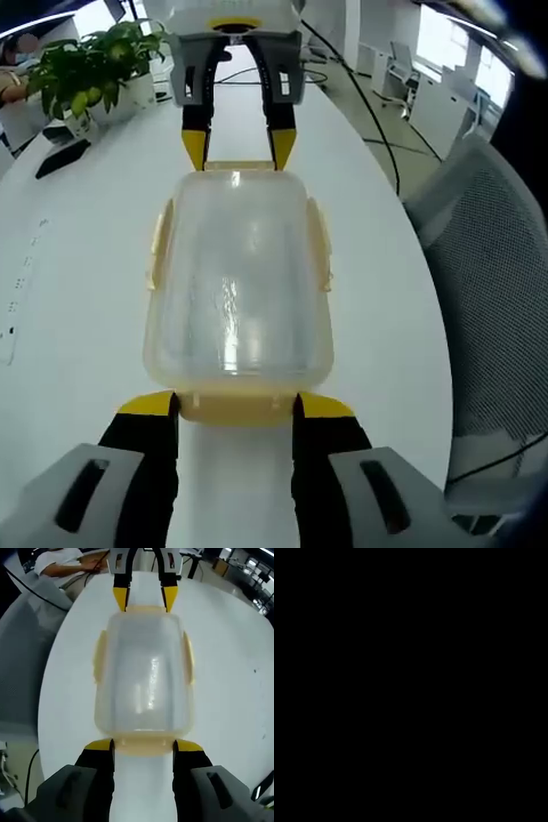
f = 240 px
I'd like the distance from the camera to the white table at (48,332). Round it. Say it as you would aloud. twenty centimetres
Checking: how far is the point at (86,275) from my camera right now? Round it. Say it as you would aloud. twenty-four centimetres
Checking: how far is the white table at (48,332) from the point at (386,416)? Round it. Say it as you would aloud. thirty-nine centimetres
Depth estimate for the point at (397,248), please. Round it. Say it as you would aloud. twenty-eight centimetres
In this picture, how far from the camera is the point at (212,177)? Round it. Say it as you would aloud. nineteen centimetres
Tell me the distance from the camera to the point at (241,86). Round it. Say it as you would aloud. fifty-three centimetres
